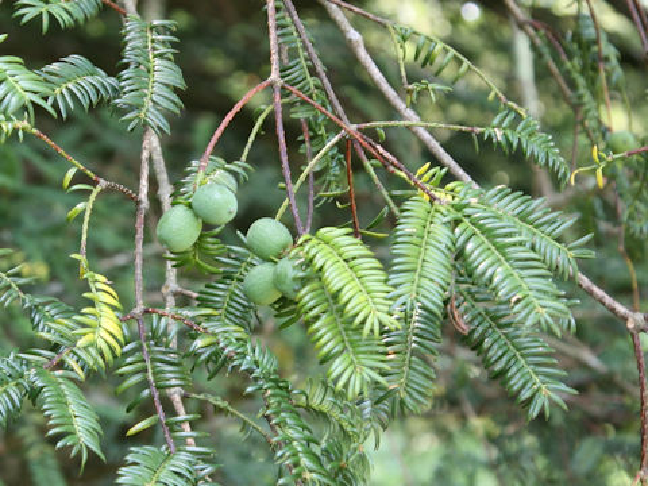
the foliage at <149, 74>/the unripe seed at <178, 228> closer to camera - the unripe seed
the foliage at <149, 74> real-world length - 6.2cm
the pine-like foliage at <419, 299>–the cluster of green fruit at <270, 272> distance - 7.5cm
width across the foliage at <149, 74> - 3.6cm
